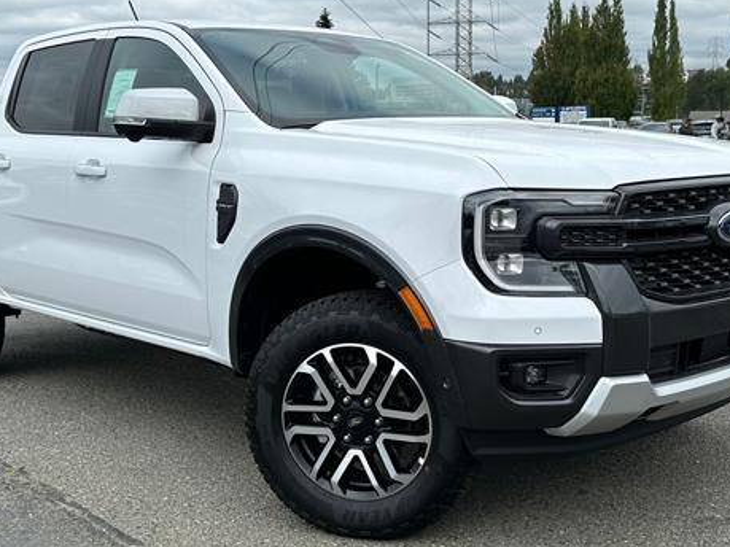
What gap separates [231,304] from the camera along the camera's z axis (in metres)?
3.80

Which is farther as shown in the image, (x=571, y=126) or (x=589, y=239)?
(x=571, y=126)

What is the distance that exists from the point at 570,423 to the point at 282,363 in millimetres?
1017

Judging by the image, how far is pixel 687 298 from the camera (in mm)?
3230

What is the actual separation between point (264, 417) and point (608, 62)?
72007 millimetres

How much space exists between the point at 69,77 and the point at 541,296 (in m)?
2.92

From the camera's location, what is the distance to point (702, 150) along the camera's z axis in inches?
142

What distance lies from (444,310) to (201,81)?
5.34 ft

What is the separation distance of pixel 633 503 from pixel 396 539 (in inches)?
38.2

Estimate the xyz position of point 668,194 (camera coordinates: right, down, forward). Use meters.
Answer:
(0.96, -0.25, 3.21)

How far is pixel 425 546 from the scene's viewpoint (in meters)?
3.45

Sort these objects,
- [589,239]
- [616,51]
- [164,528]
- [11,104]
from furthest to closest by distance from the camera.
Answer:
[616,51] → [11,104] → [164,528] → [589,239]

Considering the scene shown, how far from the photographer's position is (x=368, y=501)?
11.3 feet

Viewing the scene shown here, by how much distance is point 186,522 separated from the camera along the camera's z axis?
3681mm

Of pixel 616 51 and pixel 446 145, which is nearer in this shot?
pixel 446 145

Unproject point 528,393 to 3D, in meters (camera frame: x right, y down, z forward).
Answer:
(0.49, 0.36, 3.06)

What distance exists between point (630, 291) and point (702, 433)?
1825 mm

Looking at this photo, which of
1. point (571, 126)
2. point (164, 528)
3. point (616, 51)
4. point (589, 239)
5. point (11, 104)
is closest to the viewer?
point (589, 239)

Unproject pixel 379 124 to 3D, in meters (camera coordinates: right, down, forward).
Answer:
(0.06, -0.57, 3.91)

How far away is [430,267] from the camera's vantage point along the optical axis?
3132 mm

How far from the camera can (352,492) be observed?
139 inches

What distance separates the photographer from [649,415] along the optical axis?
10.6 ft
